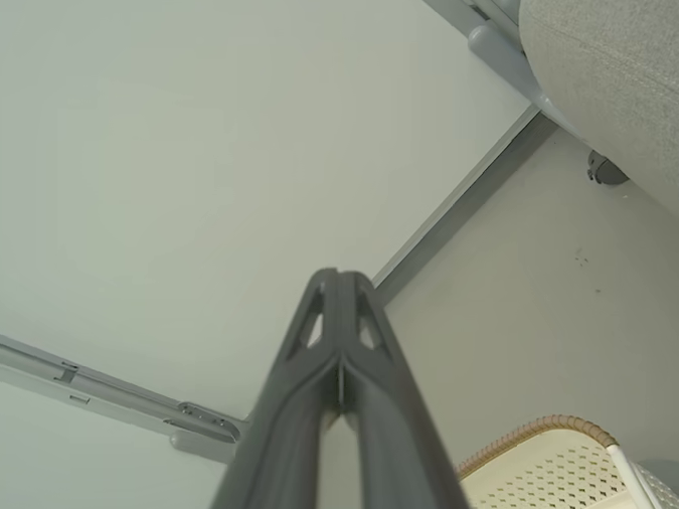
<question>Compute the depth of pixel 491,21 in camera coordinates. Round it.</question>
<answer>I'd estimate 72 cm.</answer>
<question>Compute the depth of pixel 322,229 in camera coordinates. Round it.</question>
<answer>I'd estimate 90 cm.</answer>
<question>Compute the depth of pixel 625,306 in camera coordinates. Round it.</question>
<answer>I'd estimate 59 cm.</answer>
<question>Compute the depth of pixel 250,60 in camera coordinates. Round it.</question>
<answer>I'd estimate 72 cm.</answer>
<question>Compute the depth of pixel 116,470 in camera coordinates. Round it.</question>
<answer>I'd estimate 90 cm.</answer>
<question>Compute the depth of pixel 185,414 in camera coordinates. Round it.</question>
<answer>I'd estimate 111 cm.</answer>
